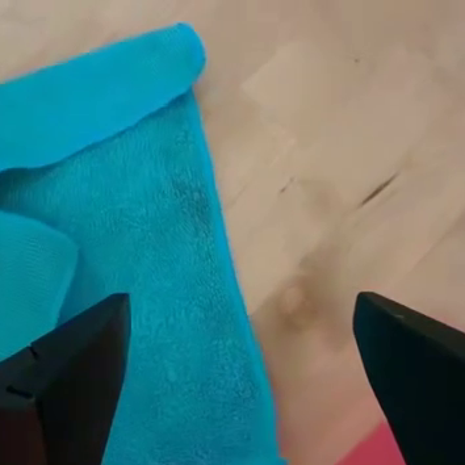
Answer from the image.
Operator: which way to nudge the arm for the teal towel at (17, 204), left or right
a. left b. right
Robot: a
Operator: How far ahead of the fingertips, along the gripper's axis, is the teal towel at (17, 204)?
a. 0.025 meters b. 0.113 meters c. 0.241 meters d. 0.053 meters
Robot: b
